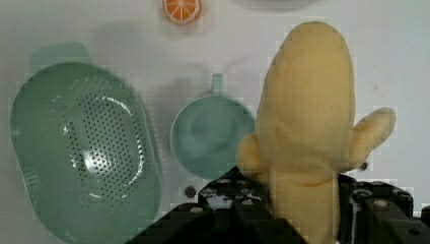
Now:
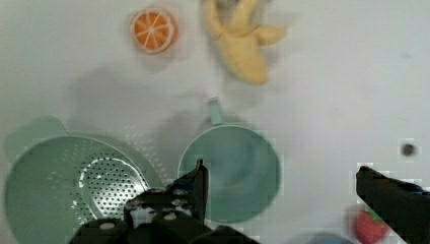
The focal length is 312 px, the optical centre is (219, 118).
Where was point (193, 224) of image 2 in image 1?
on the gripper
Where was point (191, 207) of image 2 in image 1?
on the gripper
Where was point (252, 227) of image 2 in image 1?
hidden
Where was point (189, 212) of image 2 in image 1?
on the gripper
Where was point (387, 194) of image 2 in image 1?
on the gripper
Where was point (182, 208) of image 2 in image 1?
on the gripper
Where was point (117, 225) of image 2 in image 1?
on the gripper
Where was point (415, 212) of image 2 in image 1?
on the gripper
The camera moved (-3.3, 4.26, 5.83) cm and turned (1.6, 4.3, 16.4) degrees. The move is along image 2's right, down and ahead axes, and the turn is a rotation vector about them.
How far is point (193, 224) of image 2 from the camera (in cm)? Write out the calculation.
Match in image 1: it moves with the camera, so can't triangulate
Estimated depth: about 9.8 cm
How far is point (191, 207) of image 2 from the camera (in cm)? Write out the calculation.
Match in image 1: it moves with the camera, so can't triangulate
Estimated depth: about 11.1 cm
